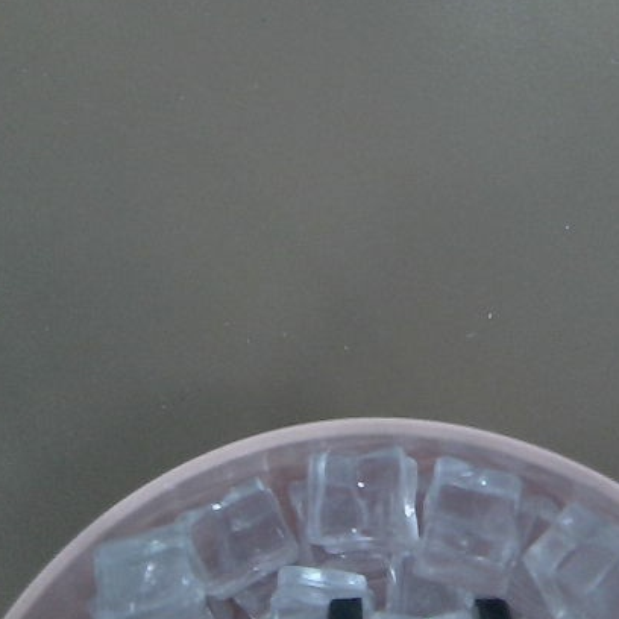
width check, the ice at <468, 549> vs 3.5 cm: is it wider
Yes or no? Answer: No
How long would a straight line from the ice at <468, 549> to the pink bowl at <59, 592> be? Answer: 9.9 cm
